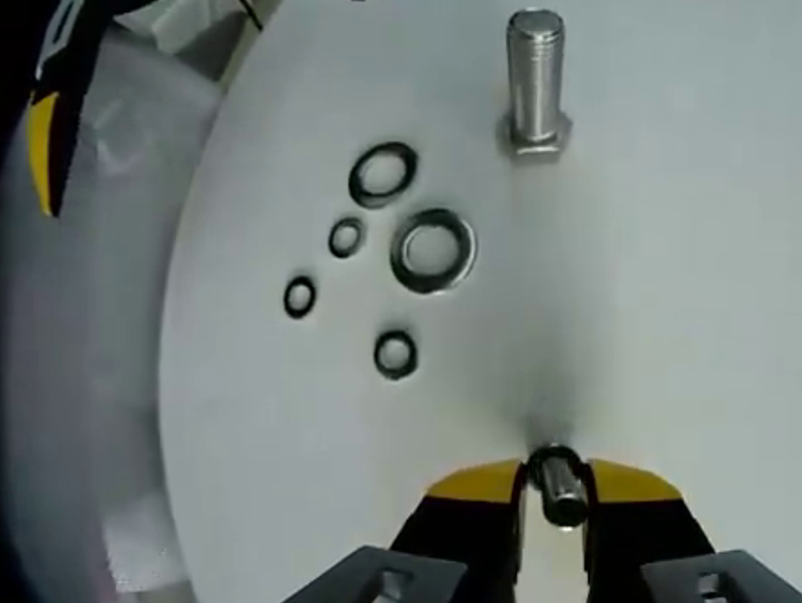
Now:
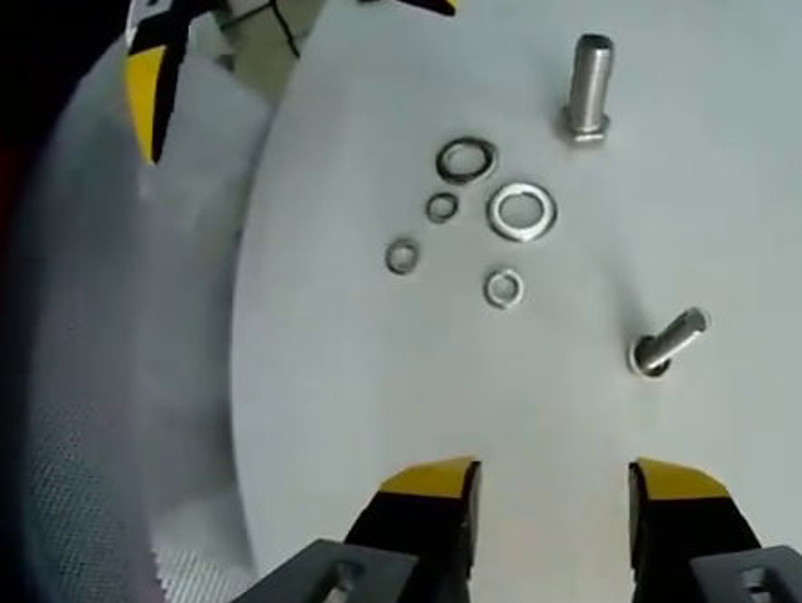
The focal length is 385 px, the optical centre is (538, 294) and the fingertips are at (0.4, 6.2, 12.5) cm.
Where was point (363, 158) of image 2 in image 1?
[283, 168]
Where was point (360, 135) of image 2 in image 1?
[286, 137]
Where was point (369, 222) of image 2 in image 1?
[274, 249]
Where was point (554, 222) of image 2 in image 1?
[473, 263]
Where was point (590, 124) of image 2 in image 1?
[540, 131]
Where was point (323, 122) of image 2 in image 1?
[258, 121]
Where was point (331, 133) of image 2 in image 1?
[261, 135]
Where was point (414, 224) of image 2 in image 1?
[315, 256]
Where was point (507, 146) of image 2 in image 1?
[434, 158]
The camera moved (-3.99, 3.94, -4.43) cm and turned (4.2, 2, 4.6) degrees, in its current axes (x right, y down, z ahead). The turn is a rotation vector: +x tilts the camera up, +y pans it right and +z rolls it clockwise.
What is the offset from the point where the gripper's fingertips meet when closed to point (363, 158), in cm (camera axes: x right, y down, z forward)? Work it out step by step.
Match in image 1: (283, 168)
Lens distortion: too large to triangulate
Depth ≈ 21.1 cm
Right of the camera ≈ -10.9 cm
Down from the camera ≈ -8.4 cm
Offset = (right, down, depth) − fingertips = (-10.9, -8.4, 21.1) − (0.4, 6.2, 12.5) = (-11.3, -14.6, 8.6) cm
Between the fingers? no
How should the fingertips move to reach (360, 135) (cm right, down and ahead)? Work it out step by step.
Match in image 1: (286, 137)
Lens distortion: too large to triangulate
Depth ≈ 21.8 cm
Right of the camera ≈ -11.7 cm
Down from the camera ≈ -10.5 cm
Offset = (right, down, depth) − fingertips = (-11.7, -10.5, 21.8) − (0.4, 6.2, 12.5) = (-12.1, -16.7, 9.3) cm
Between the fingers? no
